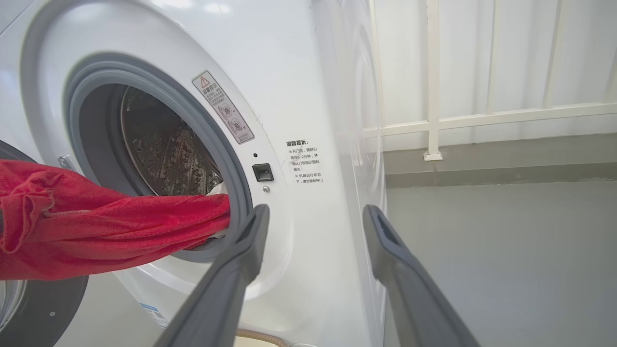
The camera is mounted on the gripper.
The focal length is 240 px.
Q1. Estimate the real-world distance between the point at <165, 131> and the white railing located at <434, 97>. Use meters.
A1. 0.806 m

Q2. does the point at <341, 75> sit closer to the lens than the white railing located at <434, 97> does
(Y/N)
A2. Y

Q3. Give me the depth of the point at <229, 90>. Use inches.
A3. 8.8 in

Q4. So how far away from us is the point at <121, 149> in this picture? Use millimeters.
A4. 406 mm

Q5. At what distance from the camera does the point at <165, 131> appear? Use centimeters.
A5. 55.9 cm

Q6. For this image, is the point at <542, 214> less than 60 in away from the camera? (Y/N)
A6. Y

